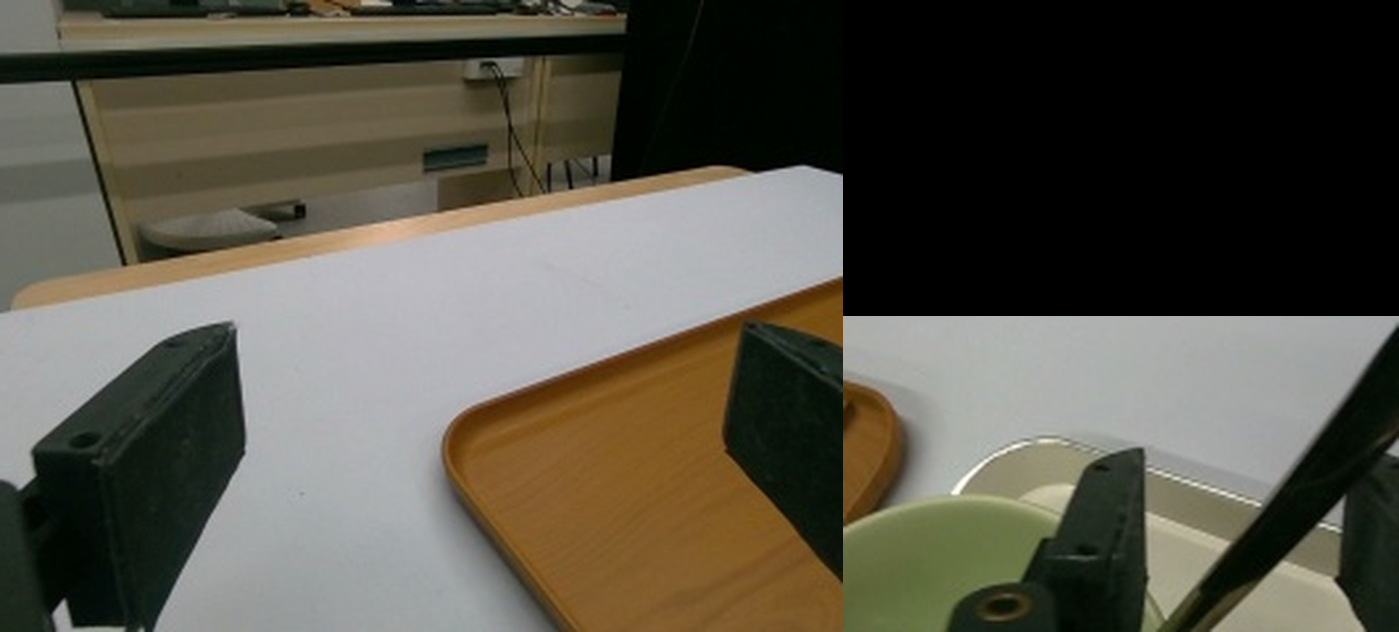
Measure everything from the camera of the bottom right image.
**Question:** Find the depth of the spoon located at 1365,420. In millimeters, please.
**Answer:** 62 mm

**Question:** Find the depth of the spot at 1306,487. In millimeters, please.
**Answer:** 68 mm

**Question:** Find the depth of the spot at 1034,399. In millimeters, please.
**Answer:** 247 mm

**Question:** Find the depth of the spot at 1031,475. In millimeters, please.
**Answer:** 218 mm

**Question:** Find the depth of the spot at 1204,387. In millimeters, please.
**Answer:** 221 mm

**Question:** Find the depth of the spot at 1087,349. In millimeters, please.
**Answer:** 251 mm

